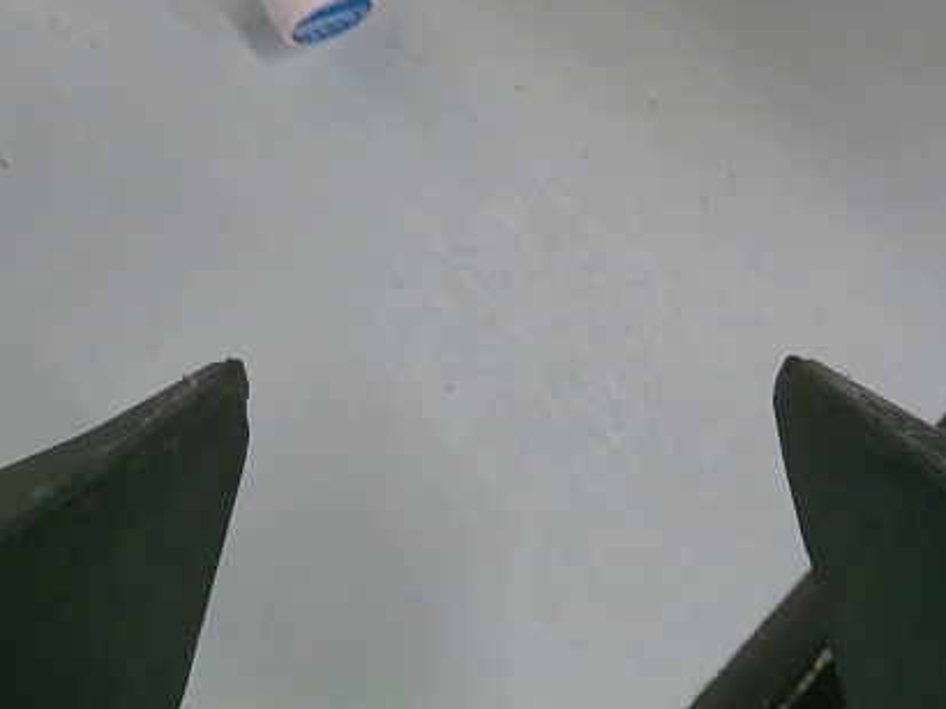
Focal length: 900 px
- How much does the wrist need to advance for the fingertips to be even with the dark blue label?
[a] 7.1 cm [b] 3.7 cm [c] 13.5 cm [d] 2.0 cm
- [c]
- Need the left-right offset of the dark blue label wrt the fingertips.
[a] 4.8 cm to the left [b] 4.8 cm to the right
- [a]
